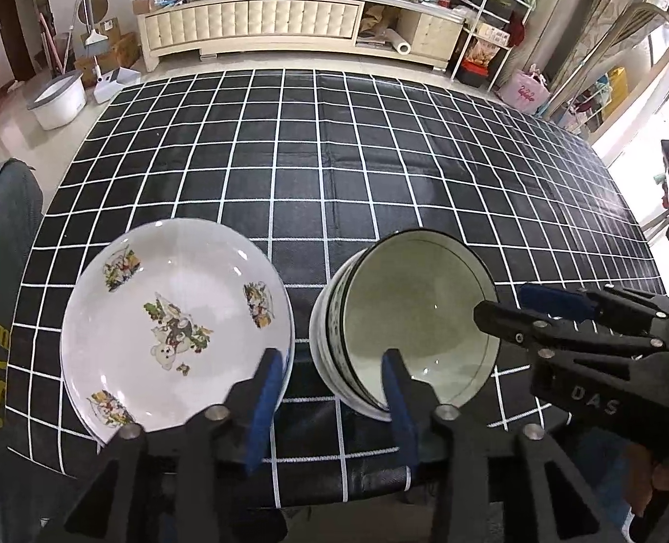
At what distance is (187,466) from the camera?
5.3 centimetres

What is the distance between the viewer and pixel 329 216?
27.6 centimetres

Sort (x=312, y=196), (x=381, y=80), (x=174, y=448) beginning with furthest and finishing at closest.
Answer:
(x=381, y=80)
(x=312, y=196)
(x=174, y=448)

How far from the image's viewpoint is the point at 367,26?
1231mm

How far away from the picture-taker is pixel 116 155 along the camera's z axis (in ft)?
0.915

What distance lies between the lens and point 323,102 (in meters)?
0.367

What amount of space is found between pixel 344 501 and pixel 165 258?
22.3cm

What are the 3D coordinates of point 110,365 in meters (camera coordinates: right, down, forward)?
(-0.158, 0.066, 0.160)

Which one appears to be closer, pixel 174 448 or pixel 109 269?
pixel 174 448

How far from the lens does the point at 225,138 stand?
308 mm

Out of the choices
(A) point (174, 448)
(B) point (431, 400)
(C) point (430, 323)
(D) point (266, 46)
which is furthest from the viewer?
(D) point (266, 46)

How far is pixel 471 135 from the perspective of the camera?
0.391 metres

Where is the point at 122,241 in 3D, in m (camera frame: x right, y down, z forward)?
(-0.159, -0.023, 0.183)

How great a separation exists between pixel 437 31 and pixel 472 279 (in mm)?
1684

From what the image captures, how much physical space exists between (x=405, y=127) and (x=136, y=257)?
35.5cm

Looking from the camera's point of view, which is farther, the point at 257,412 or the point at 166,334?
the point at 166,334

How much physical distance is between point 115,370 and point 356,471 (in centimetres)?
18.6

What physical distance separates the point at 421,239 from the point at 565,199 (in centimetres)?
40.5

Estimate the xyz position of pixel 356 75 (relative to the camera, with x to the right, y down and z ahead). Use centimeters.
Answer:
(3.8, -32.7, 42.1)

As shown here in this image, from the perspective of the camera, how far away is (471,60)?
1.250m

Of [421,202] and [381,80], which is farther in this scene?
[381,80]

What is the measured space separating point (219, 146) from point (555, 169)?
54.3 centimetres

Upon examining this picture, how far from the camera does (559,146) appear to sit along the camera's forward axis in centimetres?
46.5
